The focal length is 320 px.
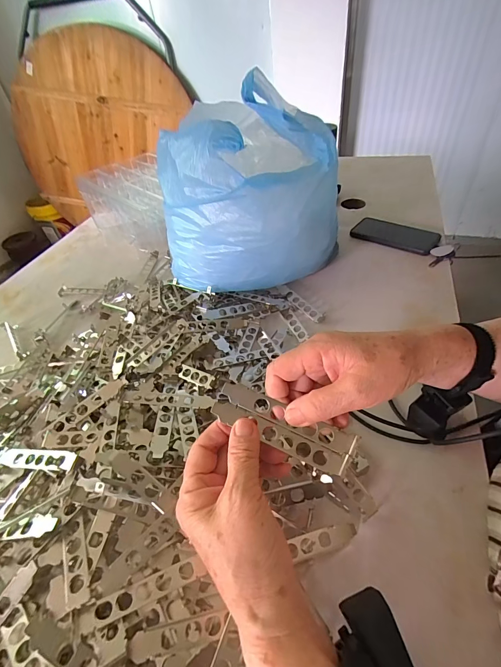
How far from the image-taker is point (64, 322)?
597mm

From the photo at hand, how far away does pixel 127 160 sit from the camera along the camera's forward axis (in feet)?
6.134

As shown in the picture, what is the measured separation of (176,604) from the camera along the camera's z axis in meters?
0.274

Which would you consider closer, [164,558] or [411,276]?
[164,558]

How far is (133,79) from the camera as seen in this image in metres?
1.591

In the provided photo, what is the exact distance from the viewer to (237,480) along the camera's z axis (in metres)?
0.234

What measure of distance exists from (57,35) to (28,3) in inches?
7.09

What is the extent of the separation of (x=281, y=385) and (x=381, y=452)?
17.5 cm

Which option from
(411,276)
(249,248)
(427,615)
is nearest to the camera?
(427,615)

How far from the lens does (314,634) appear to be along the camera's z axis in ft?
0.679

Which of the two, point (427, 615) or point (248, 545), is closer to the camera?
point (248, 545)

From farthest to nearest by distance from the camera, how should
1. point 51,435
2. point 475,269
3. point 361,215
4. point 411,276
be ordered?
point 475,269 > point 361,215 > point 411,276 > point 51,435

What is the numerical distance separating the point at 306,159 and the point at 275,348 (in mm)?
293

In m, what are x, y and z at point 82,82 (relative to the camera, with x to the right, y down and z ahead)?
(-0.830, -1.244, 1.627)

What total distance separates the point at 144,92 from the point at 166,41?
0.773ft

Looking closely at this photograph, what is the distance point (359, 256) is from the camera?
0.633 m

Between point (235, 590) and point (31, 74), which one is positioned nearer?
point (235, 590)

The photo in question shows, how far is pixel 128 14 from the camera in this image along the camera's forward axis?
4.805 ft

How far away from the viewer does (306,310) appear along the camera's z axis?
0.541 metres

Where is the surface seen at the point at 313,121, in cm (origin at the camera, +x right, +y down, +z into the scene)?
(9.7, -32.3, 49.6)

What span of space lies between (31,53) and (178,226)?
73.37 inches

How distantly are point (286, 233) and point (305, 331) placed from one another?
14.9 cm

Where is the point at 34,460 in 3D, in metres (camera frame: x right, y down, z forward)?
(-0.234, 0.137, 0.352)
